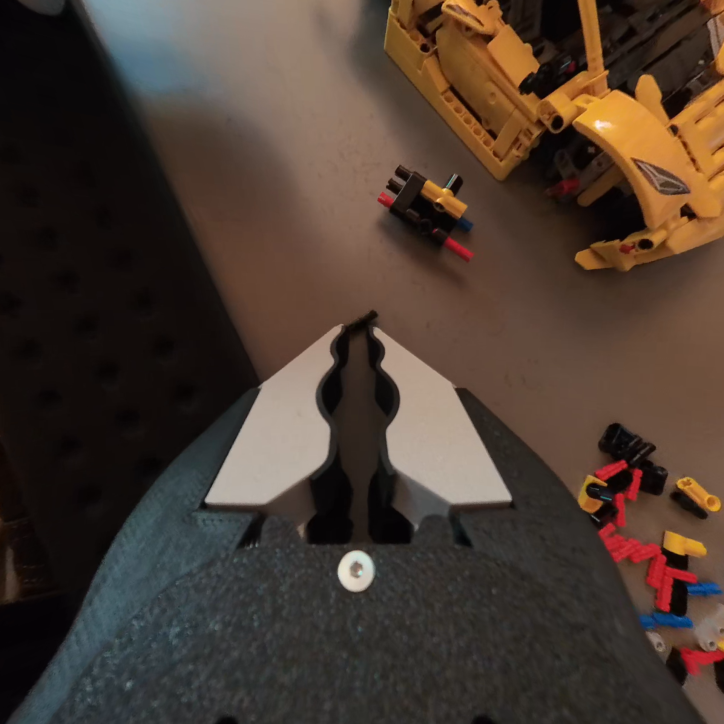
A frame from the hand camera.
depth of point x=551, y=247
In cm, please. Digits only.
16.6
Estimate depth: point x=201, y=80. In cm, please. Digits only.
16.3
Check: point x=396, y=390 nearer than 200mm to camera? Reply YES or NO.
YES.
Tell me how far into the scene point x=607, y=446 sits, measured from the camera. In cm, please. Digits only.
15.1
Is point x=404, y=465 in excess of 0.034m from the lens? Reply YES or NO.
YES.
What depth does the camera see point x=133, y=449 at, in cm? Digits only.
12.2
